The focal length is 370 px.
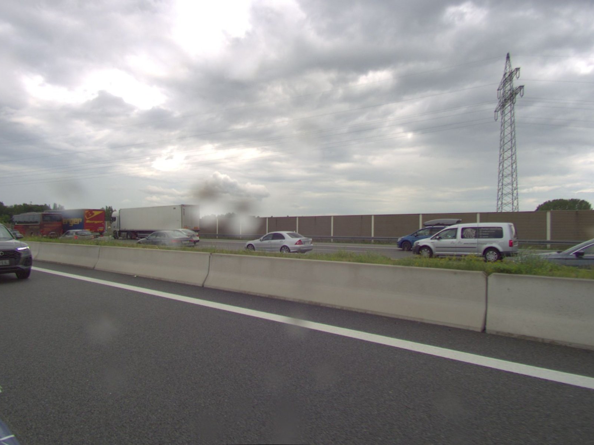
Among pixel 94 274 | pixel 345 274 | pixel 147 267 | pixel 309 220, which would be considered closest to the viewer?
pixel 345 274

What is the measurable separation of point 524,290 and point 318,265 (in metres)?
3.20

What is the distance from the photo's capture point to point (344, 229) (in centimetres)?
4185

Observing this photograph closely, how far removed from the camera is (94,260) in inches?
495

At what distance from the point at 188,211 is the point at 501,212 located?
1176 inches

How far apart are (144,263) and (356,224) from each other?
32326 millimetres

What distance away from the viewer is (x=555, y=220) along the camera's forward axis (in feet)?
101

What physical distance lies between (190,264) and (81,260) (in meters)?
6.53

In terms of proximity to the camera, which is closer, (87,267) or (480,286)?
(480,286)

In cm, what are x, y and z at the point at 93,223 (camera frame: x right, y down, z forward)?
(-2493, 7, 4369)

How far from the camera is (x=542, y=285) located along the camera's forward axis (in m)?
4.98

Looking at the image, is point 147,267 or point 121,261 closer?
point 147,267

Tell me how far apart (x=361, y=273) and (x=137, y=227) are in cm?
4407

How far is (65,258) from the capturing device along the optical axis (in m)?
14.0

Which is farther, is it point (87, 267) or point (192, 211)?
point (192, 211)

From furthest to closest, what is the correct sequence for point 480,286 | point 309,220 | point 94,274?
1. point 309,220
2. point 94,274
3. point 480,286

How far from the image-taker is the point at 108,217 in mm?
45113

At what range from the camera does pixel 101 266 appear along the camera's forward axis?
472 inches

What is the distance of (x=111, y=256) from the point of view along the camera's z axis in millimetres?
11878

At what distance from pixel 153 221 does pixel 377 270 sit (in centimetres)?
4113

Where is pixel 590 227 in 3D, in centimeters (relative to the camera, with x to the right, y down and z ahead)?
(2186, 40, 2944)

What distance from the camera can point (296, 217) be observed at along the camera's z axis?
45781 millimetres

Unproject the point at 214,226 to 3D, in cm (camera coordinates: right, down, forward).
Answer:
(-1251, 61, 5514)
